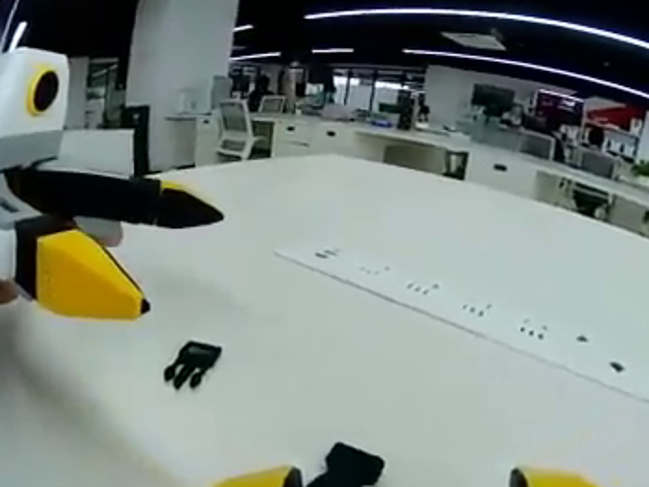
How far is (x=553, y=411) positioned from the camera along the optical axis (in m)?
0.154

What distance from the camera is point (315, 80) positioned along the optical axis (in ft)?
17.426

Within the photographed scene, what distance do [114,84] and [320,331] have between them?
5.918 metres

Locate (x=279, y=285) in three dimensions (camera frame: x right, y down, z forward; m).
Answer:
(-0.032, 0.029, 0.276)

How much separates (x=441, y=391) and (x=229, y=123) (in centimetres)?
360.3

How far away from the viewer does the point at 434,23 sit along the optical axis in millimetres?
4935

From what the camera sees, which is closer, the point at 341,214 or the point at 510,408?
the point at 510,408

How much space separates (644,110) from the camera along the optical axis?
4009mm

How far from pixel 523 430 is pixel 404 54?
596.7cm

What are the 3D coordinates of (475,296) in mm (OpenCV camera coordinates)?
(111, 38, 273)

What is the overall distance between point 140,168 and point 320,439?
4.904m

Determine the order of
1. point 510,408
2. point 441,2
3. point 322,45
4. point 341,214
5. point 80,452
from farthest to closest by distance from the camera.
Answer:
point 322,45 > point 441,2 > point 341,214 > point 510,408 > point 80,452

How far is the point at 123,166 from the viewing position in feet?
6.177

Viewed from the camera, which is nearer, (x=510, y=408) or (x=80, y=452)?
(x=80, y=452)

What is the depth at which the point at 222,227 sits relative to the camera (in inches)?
15.56

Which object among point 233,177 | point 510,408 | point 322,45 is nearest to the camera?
point 510,408

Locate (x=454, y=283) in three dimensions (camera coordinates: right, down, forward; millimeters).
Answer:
(101, 30, 293)

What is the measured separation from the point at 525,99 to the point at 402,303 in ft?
18.873

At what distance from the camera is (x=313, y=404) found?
0.165 meters

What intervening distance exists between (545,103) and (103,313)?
18.630ft

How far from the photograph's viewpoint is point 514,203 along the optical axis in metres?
0.657

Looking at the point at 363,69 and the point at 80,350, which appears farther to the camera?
the point at 363,69

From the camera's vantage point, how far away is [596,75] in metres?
4.236
